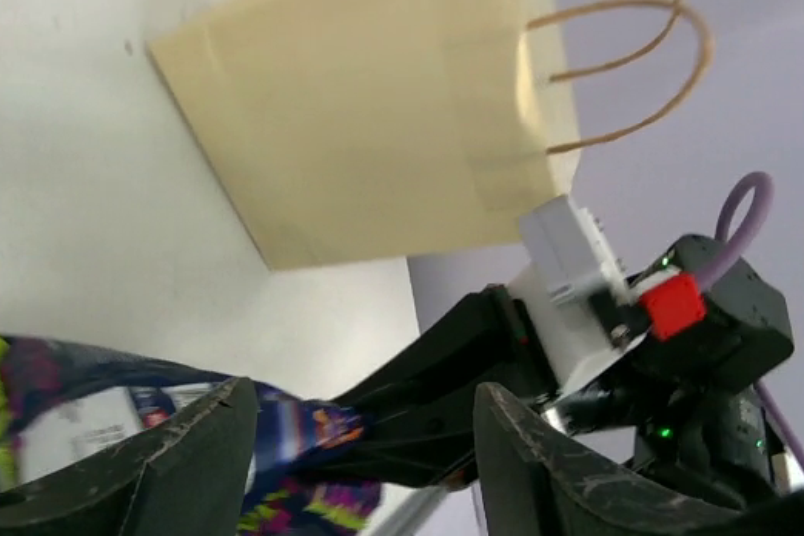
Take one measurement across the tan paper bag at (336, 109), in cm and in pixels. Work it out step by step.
Real span ≈ 28.2 cm
Endpoints: (195, 132), (549, 77)
Apparent span = sqrt((549 - 195)^2 + (132 - 77)^2) = 358 px
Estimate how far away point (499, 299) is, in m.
0.271
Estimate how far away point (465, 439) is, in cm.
26.9
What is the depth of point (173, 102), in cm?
46.5
